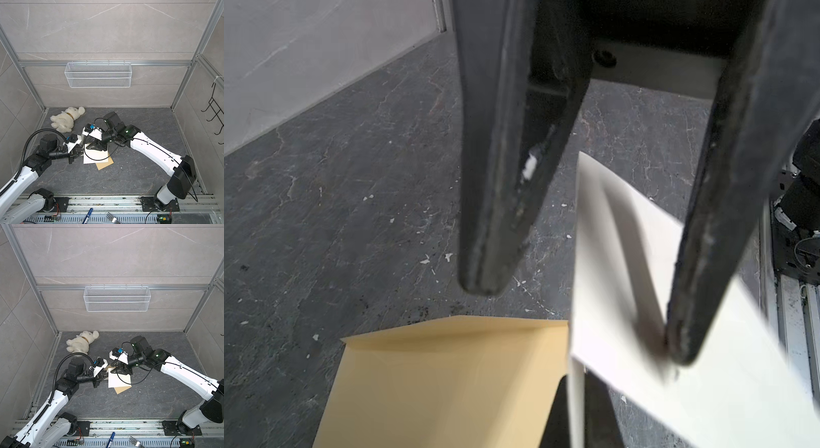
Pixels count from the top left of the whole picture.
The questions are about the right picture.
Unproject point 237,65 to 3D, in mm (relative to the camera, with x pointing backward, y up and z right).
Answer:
(-534, 206, -382)

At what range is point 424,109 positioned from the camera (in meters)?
0.600

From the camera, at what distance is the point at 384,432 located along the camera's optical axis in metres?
0.310

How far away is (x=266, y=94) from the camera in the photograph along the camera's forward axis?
57.6 cm

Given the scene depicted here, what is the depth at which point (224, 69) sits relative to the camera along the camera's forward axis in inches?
20.60

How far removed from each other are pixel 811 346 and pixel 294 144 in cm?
70.5

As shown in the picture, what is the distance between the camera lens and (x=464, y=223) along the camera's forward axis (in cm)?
7.1

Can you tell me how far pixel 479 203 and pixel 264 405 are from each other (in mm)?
356

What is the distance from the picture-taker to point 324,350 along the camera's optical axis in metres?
0.356

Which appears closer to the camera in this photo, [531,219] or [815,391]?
[531,219]

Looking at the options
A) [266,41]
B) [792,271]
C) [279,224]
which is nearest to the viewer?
[792,271]

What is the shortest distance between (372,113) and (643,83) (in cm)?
57.7

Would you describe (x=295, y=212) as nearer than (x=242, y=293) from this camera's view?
No

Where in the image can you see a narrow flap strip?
[458, 328]

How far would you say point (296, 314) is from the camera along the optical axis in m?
0.381

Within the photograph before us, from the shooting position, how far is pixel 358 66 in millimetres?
687

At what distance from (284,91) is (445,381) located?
1.688ft

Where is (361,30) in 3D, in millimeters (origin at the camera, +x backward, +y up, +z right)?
(-673, 336, -287)
